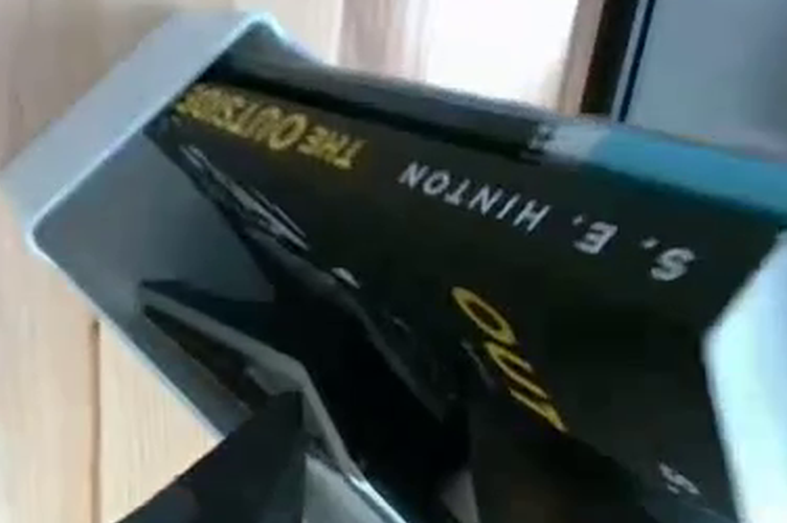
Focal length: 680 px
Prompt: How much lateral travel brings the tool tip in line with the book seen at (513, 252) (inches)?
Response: right by 0.4 inches

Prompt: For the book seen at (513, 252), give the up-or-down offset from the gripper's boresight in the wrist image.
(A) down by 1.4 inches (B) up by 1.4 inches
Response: (B)

